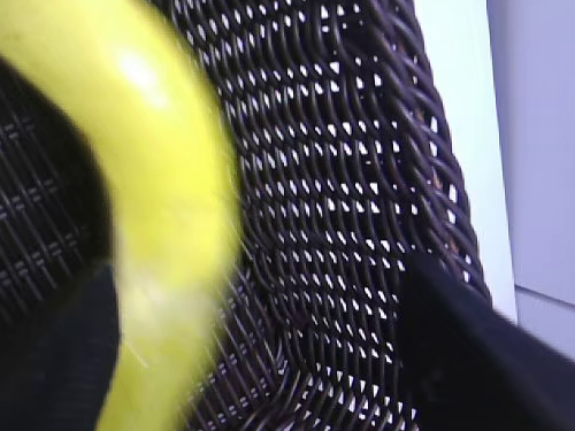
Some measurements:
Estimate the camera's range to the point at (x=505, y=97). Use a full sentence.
Measured from the camera, the point at (x=505, y=97) is 426 millimeters away.
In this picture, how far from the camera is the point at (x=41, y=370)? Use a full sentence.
The depth of the point at (x=41, y=370) is 83 millimeters.
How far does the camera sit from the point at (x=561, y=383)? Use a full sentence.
The point at (x=561, y=383) is at a depth of 77 millimeters.
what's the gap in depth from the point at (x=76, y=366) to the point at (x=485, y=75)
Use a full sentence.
The depth offset of the point at (x=485, y=75) relative to the point at (x=76, y=366) is 309 millimeters.
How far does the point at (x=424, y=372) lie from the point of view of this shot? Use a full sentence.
The point at (x=424, y=372) has a depth from the camera of 109 millimeters.
